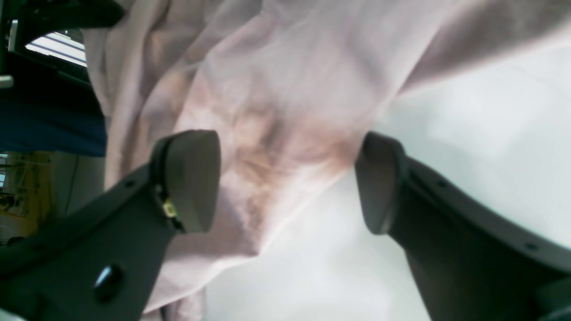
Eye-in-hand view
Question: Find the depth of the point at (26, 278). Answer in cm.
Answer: 4

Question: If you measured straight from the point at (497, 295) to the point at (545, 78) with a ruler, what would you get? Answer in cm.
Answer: 10

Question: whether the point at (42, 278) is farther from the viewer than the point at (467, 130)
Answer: no

